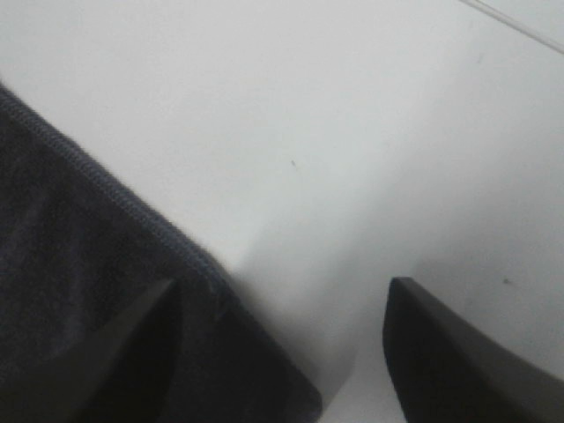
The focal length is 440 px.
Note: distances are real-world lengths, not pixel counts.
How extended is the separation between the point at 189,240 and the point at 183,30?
0.087m

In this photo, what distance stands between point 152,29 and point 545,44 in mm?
160

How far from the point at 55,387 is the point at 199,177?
0.112 metres

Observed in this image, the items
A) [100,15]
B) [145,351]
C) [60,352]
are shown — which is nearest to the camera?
[145,351]

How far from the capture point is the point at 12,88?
0.599ft

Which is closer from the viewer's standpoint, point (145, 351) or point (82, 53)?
point (145, 351)

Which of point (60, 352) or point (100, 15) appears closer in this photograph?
point (60, 352)

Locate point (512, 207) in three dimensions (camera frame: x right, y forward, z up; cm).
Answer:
(8.7, 16.9, -0.4)

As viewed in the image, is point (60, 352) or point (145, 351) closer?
point (145, 351)

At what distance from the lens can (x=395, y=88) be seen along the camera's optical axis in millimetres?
178

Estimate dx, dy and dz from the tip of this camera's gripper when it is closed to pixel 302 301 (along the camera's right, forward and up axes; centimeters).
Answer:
(0.7, 4.5, -0.8)

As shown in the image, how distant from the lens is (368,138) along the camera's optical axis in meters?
0.175

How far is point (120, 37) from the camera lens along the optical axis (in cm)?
18.5

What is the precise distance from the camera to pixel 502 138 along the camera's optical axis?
0.568 ft

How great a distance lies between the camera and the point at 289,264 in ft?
0.549

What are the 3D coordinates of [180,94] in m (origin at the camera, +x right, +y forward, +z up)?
(-0.042, 0.180, 0.041)

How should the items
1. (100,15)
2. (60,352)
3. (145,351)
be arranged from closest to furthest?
(145,351)
(60,352)
(100,15)

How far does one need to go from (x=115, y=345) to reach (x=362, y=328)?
10.3cm

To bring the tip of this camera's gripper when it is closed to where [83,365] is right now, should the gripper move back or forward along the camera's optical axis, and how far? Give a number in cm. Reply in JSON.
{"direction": "back", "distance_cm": 4.5}

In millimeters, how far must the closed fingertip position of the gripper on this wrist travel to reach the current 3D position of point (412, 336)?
35

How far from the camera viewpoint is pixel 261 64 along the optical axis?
18.1cm

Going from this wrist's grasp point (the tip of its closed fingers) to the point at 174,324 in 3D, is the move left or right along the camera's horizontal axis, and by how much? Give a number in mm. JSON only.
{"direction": "left", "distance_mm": 27}

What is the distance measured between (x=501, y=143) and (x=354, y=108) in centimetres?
5.8

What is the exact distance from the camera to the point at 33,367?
0.523 ft

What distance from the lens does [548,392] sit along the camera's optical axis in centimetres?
6.8

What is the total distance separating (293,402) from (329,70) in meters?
0.127

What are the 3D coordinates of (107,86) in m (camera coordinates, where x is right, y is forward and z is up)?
(-0.071, 0.181, 0.045)
